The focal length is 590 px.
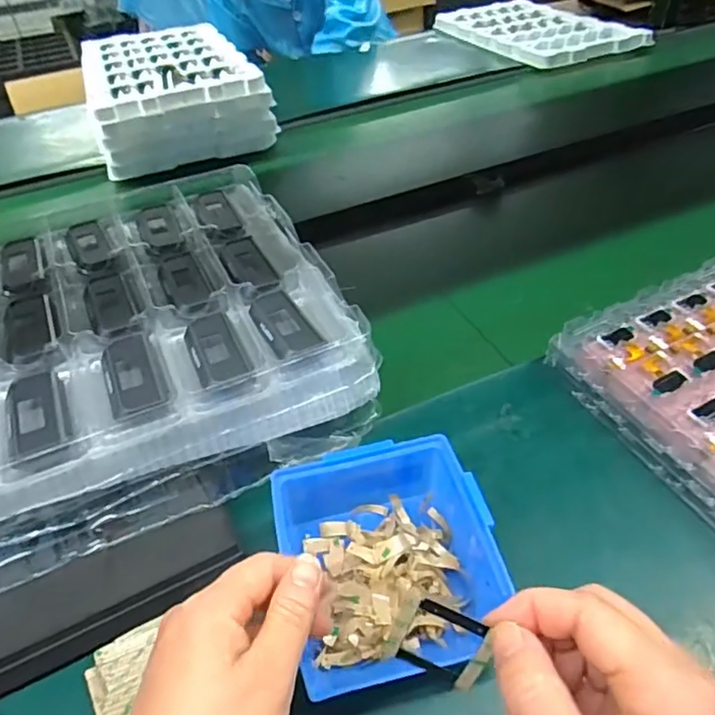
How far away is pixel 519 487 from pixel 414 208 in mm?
434

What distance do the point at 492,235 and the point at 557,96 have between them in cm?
51.1

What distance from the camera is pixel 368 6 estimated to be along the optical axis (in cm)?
134.0

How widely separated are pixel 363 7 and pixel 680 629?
1.379 meters

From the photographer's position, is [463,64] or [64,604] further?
[463,64]

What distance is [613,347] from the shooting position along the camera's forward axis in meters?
0.496

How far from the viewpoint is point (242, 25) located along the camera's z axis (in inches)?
57.37

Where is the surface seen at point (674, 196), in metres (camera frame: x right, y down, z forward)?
(0.558, -0.283, 1.040)

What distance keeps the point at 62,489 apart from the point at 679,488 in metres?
0.425

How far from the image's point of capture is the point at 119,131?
804 mm

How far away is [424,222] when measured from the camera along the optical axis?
2.475 feet

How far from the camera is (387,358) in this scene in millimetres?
579

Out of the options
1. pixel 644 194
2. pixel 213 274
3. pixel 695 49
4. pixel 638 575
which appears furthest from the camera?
pixel 695 49

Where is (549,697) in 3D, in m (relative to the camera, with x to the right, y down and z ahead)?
(0.064, 0.113, 0.196)

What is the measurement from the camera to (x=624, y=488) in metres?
0.439

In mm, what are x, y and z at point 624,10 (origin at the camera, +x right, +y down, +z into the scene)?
(543, -707, 1198)

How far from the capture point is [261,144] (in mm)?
898

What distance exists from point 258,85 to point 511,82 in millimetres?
496

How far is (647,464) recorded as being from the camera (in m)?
0.453

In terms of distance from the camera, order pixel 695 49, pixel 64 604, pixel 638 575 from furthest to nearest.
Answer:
pixel 695 49, pixel 638 575, pixel 64 604

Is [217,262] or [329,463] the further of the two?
[217,262]

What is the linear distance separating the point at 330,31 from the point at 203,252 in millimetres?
1082

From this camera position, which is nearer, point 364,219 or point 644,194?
point 364,219
